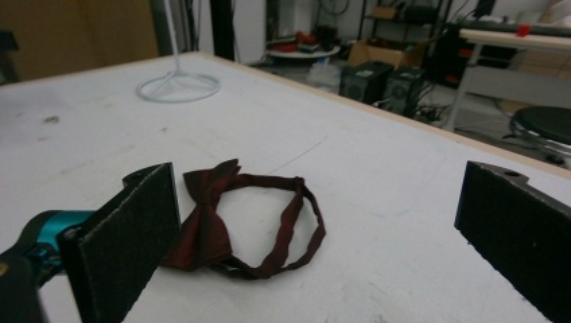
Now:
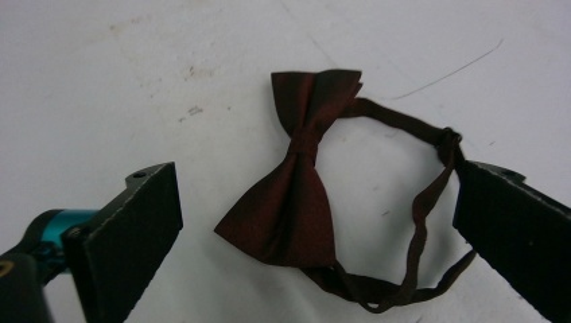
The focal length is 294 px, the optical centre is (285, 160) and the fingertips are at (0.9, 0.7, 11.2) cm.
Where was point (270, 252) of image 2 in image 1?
[189, 261]
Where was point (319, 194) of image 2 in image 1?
[217, 220]
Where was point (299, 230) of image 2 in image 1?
[207, 241]
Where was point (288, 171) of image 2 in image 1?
[197, 214]
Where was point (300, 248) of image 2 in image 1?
[208, 251]
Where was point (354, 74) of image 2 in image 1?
[233, 161]
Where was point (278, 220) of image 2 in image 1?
[194, 244]
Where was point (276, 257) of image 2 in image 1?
[194, 263]
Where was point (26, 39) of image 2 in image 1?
out of view
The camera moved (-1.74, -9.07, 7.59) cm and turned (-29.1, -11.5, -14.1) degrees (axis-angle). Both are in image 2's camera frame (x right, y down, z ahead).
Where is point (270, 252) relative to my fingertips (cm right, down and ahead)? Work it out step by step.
Match in image 1: (189, 261)
Lens distortion: small
With the camera's turn undone = (189, 261) rotated by (29.1, 11.5, 14.1) degrees = (251, 90)
Parallax in y = 90 − 252 = -162 px
Pixels from centre = 90 − 160 = -70 px
Depth = (focal length × move down − pixels from centre × move ahead) ÷ parallax = (294 × (-9.07) − (-70) × 7.59) ÷ (-162) = (-2666.58 − (-531.3)) ÷ (-162) = -2135.28 ÷ (-162) = 13.2 cm
Right of the camera = (x − centre x) × depth ÷ focal length = (270 − 285) × 13.2 ÷ 294 = -0.7 cm
Down from the camera = (y − centre y) × depth ÷ focal length = (252 − 160) × 13.2 ÷ 294 = 4.1 cm
From the fingertips = (right, down, depth) − fingertips = (-0.7, 4.1, 13.2) − (0.9, 0.7, 11.2) = (-1.6, 3.4, 2.0) cm
Would closing now pinch that exact spot? no
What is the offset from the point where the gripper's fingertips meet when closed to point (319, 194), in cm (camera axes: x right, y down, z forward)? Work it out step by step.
Match in image 1: (217, 220)
Lens distortion: small
With the camera's turn undone = (217, 220) rotated by (29.1, 11.5, 14.1) degrees = (283, 57)
Parallax in y = 57 − 194 = -137 px
Pixels from centre = 57 − 160 = -103 px
Depth = (focal length × move down − pixels from centre × move ahead) ÷ parallax = (294 × (-9.07) − (-103) × 7.59) ÷ (-137) = (-2666.58 − (-781.77)) ÷ (-137) = -1884.81 ÷ (-137) = 13.8 cm
Right of the camera = (x − centre x) × depth ÷ focal length = (319 − 285) × 13.8 ÷ 294 = 1.6 cm
Down from the camera = (y − centre y) × depth ÷ focal length = (194 − 160) × 13.8 ÷ 294 = 1.6 cm
From the fingertips = (right, down, depth) − fingertips = (1.6, 1.6, 13.8) − (0.9, 0.7, 11.2) = (0.7, 0.9, 2.6) cm
Would closing now pinch that exact spot? no
